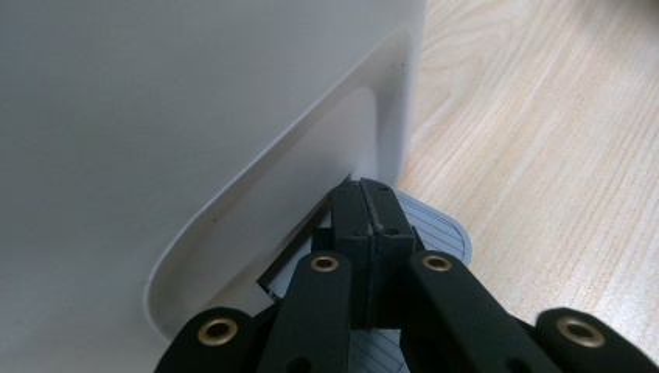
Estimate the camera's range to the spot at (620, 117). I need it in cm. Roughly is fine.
14 centimeters
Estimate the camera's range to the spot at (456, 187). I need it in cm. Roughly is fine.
13 centimeters
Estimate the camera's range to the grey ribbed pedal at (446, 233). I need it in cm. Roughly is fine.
11 centimeters
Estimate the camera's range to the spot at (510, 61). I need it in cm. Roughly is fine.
17 centimeters
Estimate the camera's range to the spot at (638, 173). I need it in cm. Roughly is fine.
12 centimeters
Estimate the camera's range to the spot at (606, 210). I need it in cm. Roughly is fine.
12 centimeters
